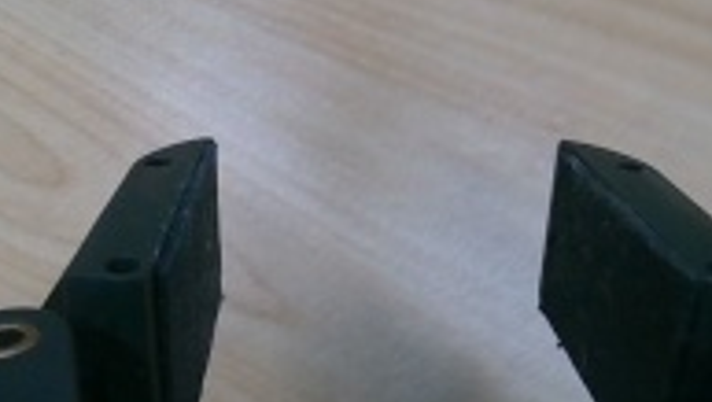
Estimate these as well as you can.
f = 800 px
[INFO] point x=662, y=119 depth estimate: 0.151 m.
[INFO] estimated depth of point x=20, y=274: 0.135 m.
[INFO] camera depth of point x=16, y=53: 0.156 m.
